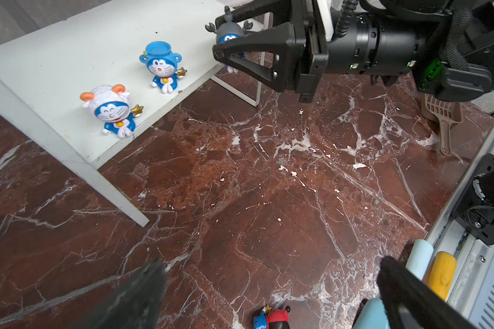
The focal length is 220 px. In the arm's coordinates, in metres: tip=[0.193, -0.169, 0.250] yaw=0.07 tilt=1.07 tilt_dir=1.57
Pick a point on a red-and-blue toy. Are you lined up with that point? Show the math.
Red-and-blue toy: pixel (273, 323)
Going straight down, the gripper lands at: (246, 294)
Offset right in the picture: about 0.033 m
Offset up in the picture: about -0.029 m
Picture right, in the arm's axes = (cos(yaw), sin(yaw)) = (cos(0.07), sin(0.07)) = (0.998, 0.070)
Picture up, in the arm's axes = (-sin(yaw), cos(yaw)) = (-0.070, 0.998)
Move = offset right * picture right + offset up * picture up = 0.033 * (0.998, 0.070) + (-0.029) * (-0.070, 0.998) = (0.035, -0.027) m
Target = tip + move = (0.193, -0.169) + (0.035, -0.027) = (0.228, -0.196) m
Distance to move = sqrt(0.035^2 + (-0.027)^2) = 0.044 m
Lined up (within 0.02 m)? 0.044 >= 0.02, so no
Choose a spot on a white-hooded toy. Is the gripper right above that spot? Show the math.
White-hooded toy: pixel (112, 109)
Going straight down, the gripper lands at: (246, 294)
Offset right in the picture: about -0.127 m
Offset up in the picture: about 0.116 m
Picture right, in the arm's axes = (cos(yaw), sin(yaw)) = (cos(0.07), sin(0.07)) = (0.998, 0.070)
Picture up, in the arm's axes = (-sin(yaw), cos(yaw)) = (-0.070, 0.998)
Move = offset right * picture right + offset up * picture up = -0.127 * (0.998, 0.070) + 0.116 * (-0.070, 0.998) = (-0.135, 0.107) m
Target = tip + move = (0.193, -0.169) + (-0.135, 0.107) = (0.058, -0.062) m
Distance to move = sqrt((-0.135)^2 + 0.107^2) = 0.172 m
Lined up (within 0.02 m)? 0.172 >= 0.02, so no
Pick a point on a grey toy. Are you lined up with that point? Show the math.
Grey toy: pixel (229, 34)
Going straight down, the gripper lands at: (246, 294)
Offset right in the picture: about -0.037 m
Offset up in the picture: about 0.191 m
Picture right, in the arm's axes = (cos(yaw), sin(yaw)) = (cos(0.07), sin(0.07)) = (0.998, 0.070)
Picture up, in the arm's axes = (-sin(yaw), cos(yaw)) = (-0.070, 0.998)
Move = offset right * picture right + offset up * picture up = -0.037 * (0.998, 0.070) + 0.191 * (-0.070, 0.998) = (-0.050, 0.188) m
Target = tip + move = (0.193, -0.169) + (-0.050, 0.188) = (0.143, 0.019) m
Distance to move = sqrt((-0.050)^2 + 0.188^2) = 0.195 m
Lined up (within 0.02 m)? 0.195 >= 0.02, so no
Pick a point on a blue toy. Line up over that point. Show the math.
Blue toy: pixel (162, 65)
Going straight down, the gripper lands at: (246, 294)
Offset right in the picture: about -0.101 m
Offset up in the picture: about 0.173 m
Picture right, in the arm's axes = (cos(yaw), sin(yaw)) = (cos(0.07), sin(0.07)) = (0.998, 0.070)
Picture up, in the arm's axes = (-sin(yaw), cos(yaw)) = (-0.070, 0.998)
Move = offset right * picture right + offset up * picture up = -0.101 * (0.998, 0.070) + 0.173 * (-0.070, 0.998) = (-0.113, 0.166) m
Target = tip + move = (0.193, -0.169) + (-0.113, 0.166) = (0.080, -0.003) m
Distance to move = sqrt((-0.113)^2 + 0.166^2) = 0.201 m
Lined up to begin with (within 0.02 m)? 0.201 >= 0.02, so no
